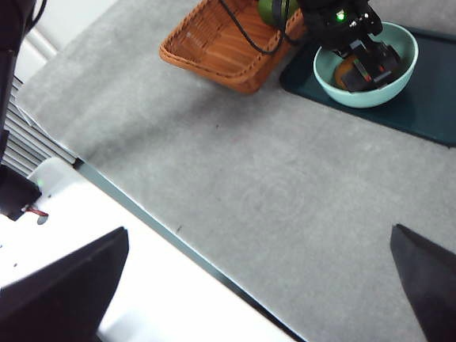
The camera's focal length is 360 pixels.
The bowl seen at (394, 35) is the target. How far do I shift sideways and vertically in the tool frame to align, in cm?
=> It's 16.7 cm right and 4.5 cm up.
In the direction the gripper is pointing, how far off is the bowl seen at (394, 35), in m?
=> About 0.363 m along the axis.
